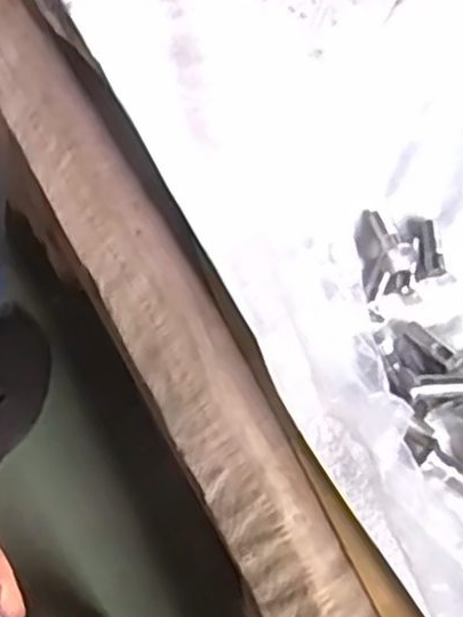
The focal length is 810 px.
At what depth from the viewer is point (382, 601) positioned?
0.393 m

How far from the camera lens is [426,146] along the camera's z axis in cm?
45.7

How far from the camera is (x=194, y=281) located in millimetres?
437

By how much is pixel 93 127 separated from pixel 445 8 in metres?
0.222

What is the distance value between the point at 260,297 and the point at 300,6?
0.174 m

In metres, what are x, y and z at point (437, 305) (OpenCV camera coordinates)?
(0.108, -0.002, 0.437)

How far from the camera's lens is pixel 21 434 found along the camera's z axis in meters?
0.702

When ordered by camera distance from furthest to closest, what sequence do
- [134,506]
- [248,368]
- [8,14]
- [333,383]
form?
[134,506] → [8,14] → [248,368] → [333,383]

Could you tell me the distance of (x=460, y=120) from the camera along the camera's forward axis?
1.503ft

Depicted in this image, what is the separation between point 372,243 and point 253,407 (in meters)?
0.111

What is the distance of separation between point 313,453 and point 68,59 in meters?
0.272

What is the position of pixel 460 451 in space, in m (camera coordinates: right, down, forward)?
(0.111, 0.070, 0.408)

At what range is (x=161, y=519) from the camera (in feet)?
2.324

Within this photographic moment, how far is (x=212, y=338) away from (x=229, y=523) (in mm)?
95

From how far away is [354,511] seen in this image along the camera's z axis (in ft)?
1.290

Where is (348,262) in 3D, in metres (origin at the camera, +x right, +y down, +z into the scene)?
(0.062, -0.025, 0.439)

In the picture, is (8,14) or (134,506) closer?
(8,14)

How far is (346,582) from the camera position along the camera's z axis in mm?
398

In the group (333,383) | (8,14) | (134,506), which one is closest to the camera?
(333,383)

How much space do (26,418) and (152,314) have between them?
312 mm

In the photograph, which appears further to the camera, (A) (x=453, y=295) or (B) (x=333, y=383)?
(A) (x=453, y=295)

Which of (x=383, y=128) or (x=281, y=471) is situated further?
(x=383, y=128)

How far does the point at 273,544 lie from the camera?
1.339 feet
